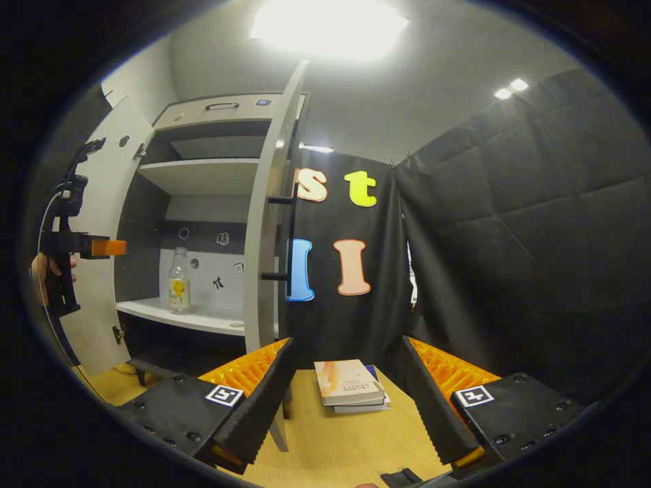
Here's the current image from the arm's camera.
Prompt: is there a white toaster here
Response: No

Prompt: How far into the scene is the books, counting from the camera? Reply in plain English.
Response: Close to 21.2 in.

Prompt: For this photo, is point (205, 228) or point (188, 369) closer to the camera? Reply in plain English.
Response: It's point (188, 369).

